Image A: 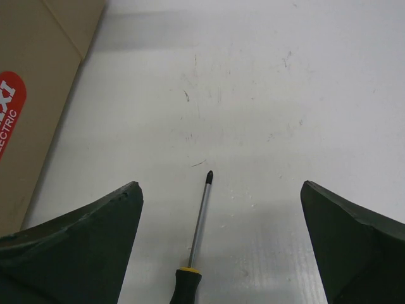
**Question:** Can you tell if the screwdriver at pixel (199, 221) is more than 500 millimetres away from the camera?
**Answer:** Nope

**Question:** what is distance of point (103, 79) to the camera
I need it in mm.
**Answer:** Approximately 270 millimetres

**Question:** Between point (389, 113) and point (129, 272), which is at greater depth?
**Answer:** Point (389, 113)

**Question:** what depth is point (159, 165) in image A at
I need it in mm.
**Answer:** Approximately 231 millimetres

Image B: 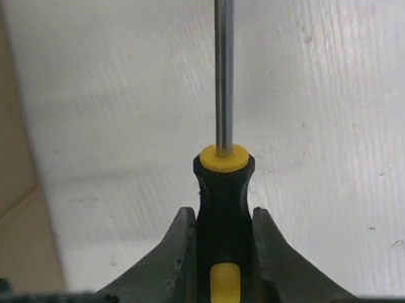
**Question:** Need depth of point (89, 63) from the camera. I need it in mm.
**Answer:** Approximately 263 millimetres

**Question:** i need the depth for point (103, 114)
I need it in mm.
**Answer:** Approximately 273 millimetres

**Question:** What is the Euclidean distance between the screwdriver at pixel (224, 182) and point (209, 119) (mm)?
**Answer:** Approximately 144 millimetres

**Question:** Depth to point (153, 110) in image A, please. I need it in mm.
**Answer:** Approximately 253 millimetres

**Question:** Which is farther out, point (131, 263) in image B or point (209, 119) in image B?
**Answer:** Point (131, 263) in image B

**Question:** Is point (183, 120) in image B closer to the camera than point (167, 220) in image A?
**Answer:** Nope

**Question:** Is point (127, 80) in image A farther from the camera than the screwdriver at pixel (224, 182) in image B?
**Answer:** Yep

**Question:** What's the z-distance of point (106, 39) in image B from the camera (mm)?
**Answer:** Approximately 257 millimetres

